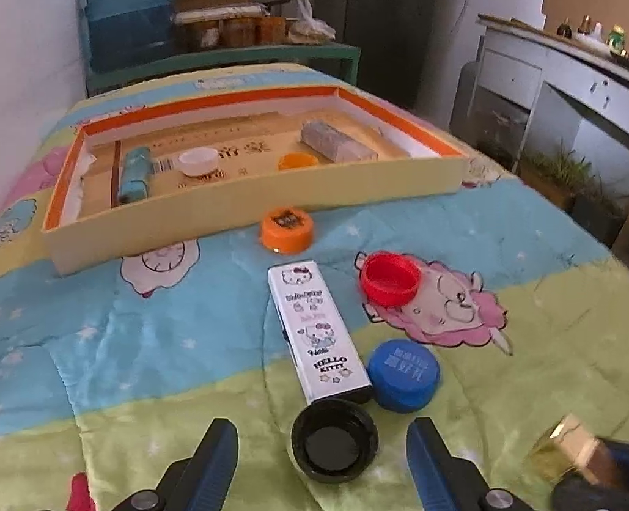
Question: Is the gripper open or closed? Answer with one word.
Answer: Open

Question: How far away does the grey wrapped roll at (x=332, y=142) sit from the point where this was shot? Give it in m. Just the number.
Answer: 0.302

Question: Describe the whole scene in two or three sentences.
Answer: A blue, green and yellow quilt with cartoon characters is spread out, with red, blue, orange and black caps and a slim white Hello Kitty box on it. Behind them is a shallow open box with an orange rim, holding a few small items. In the background are a green bench or table with things on it, a white desk and some potted plants.

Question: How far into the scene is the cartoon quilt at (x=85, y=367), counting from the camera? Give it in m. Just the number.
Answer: 0.142

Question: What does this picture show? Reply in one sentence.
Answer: A gripper reaches over a cartoon-print quilt where colourful bottle caps and a white Hello Kitty box lie in front of a shallow open box.

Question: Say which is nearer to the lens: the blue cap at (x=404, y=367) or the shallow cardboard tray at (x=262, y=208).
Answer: blue cap

